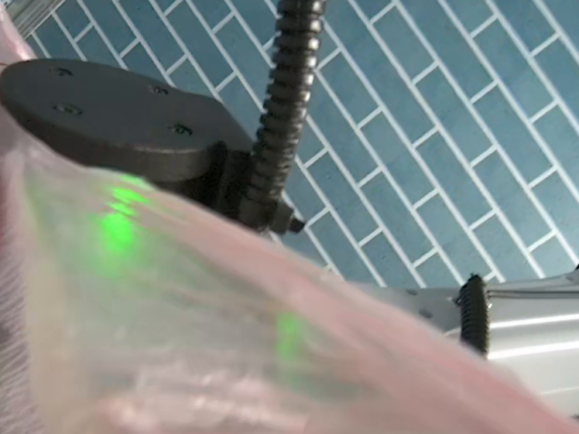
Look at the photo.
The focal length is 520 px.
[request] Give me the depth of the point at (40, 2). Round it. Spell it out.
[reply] seventy-three centimetres
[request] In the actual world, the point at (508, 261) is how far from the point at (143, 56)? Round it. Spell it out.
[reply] fifty-five centimetres
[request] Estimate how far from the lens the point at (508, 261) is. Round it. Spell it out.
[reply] seventy-three centimetres
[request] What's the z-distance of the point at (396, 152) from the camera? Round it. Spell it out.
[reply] seventy-four centimetres
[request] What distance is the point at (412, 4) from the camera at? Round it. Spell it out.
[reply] seventy-four centimetres
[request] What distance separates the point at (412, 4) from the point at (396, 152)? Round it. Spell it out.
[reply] seventeen centimetres
